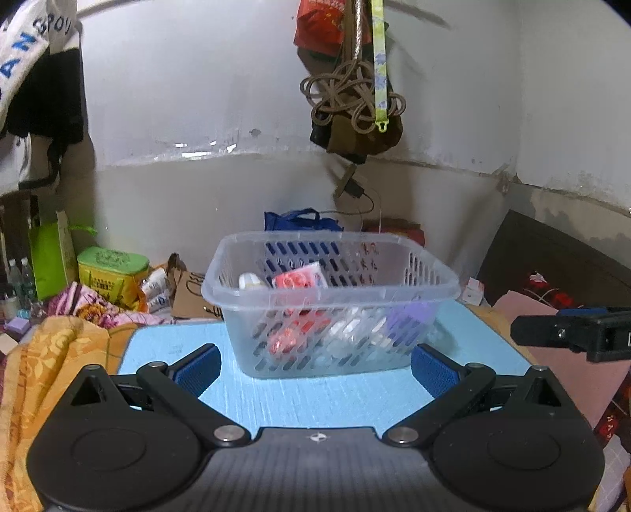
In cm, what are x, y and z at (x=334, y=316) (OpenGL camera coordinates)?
(1.9, -3.6, -28.9)

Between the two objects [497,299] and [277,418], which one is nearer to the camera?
[277,418]

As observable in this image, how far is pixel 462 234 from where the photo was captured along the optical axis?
120.8 cm

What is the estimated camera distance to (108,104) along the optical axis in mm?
715

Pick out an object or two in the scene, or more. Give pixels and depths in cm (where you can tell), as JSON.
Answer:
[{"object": "red-and-white packet", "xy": [301, 281]}, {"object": "white bottle", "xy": [252, 281], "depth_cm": 38.2}, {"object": "bag", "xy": [355, 102], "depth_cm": 69.7}, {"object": "yellow-green tin", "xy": [112, 274], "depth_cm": 82.6}, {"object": "clear perforated plastic basket", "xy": [331, 294]}, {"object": "purple block", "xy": [410, 315], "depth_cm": 31.0}]

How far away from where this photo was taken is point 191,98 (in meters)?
0.792

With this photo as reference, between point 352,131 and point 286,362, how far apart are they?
660mm

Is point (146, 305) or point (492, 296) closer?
point (146, 305)

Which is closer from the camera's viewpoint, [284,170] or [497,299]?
[284,170]

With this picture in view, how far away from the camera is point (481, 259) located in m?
1.278

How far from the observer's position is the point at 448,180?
108.9 centimetres

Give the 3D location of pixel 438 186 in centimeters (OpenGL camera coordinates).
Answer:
(50.8, 38.3, -109.2)

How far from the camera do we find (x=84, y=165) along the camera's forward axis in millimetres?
783

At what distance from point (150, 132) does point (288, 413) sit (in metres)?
0.995

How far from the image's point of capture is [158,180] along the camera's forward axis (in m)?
0.885

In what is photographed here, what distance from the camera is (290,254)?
433 millimetres

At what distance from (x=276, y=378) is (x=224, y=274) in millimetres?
139

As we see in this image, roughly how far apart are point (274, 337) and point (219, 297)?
0.072 m
